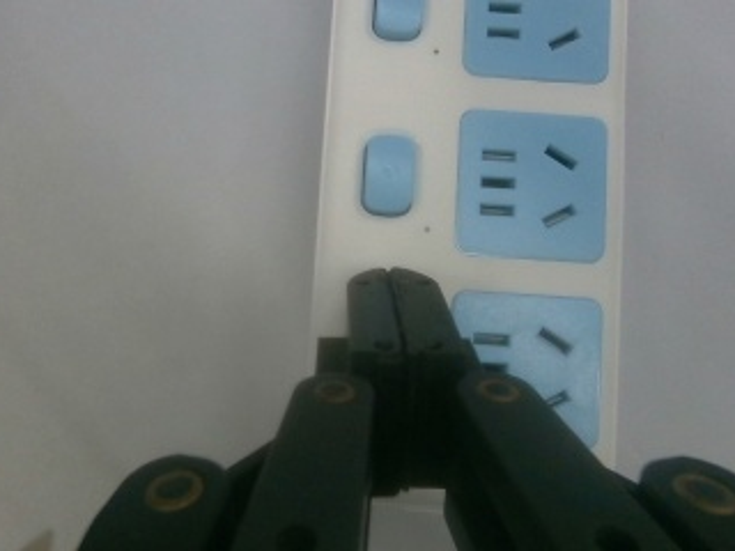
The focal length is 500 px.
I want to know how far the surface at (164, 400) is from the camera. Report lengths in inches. 5.5 inches
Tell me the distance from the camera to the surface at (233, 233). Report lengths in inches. 5.6 inches
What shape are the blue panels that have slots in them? They are squares with rounded corners.
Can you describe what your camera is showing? My closed black gripper is over a white power strip with light blue sockets and switches, lying on a plain pale grey surface.
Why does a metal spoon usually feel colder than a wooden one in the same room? Metal conducts heat away from your hand faster than wood does.
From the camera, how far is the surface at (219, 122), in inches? 5.7 inches
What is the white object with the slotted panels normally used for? Powering several electrical devices
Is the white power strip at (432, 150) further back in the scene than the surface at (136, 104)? No
